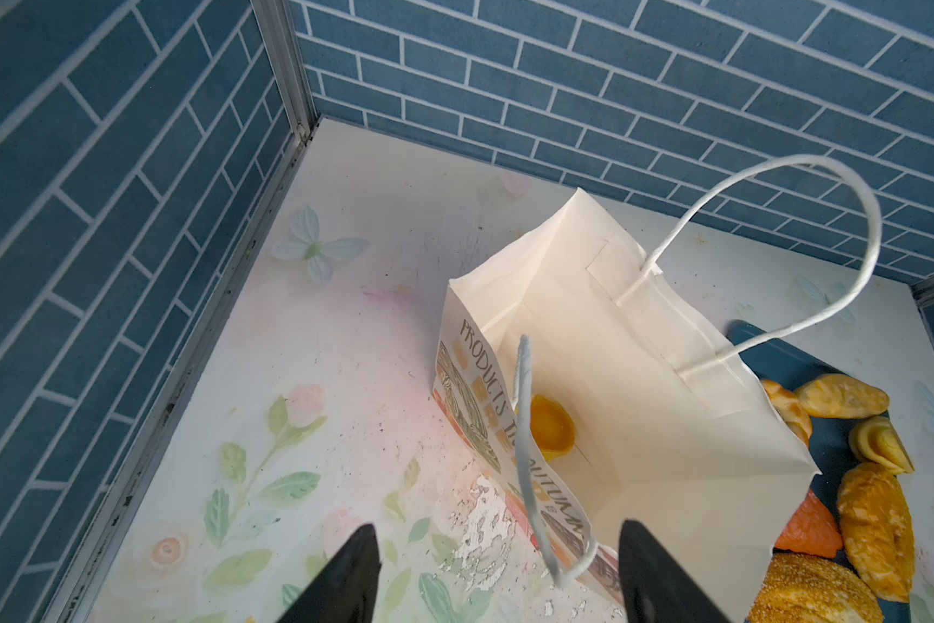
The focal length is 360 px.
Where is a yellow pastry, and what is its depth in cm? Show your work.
Position in the image: (834, 395)
Endpoints: (843, 374), (843, 417)
Size in pixels = 417 − 374 = 43 px
Actual size ≈ 5.8 cm
Depth = focal length × actual size ÷ size in pixels = 360 × 5.8 ÷ 43 = 48.6 cm
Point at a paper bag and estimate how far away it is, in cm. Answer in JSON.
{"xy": [686, 458], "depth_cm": 27.3}
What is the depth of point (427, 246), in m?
0.523
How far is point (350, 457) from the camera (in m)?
0.402
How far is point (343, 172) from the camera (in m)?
0.544
